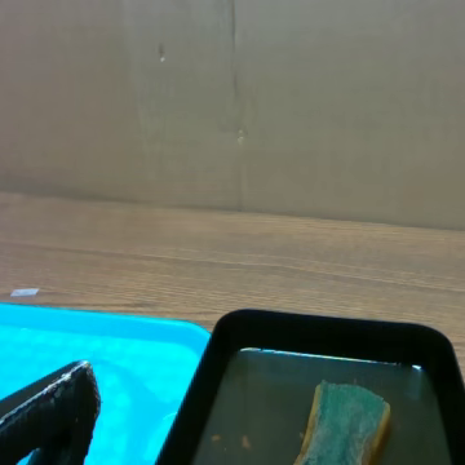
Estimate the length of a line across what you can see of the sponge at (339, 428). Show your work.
Real size ≈ 4.6 cm
Edge pixels: (309, 420), (382, 441)
Size in pixels = √((382 − 309)² + (441 − 420)²) = 76 px
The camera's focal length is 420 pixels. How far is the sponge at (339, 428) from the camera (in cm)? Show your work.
Distance from the camera = focal length × real size / size in pixels = 420 × 4.6 / 76 = 25.4 cm
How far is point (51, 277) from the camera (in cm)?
47.6
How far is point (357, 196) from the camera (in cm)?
62.8
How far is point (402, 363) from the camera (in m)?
0.355
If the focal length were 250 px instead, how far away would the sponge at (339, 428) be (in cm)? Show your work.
Distance from the camera = focal length × real size / size in pixels = 250 × 4.6 / 76 = 15.1 cm
